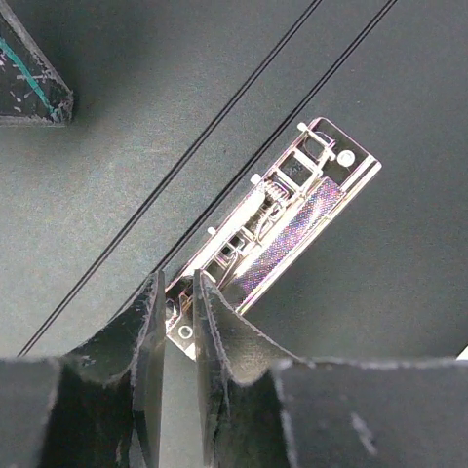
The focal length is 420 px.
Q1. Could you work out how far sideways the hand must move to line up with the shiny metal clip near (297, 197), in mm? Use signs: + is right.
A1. 42

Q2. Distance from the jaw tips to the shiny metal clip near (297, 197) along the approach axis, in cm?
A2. 2.5

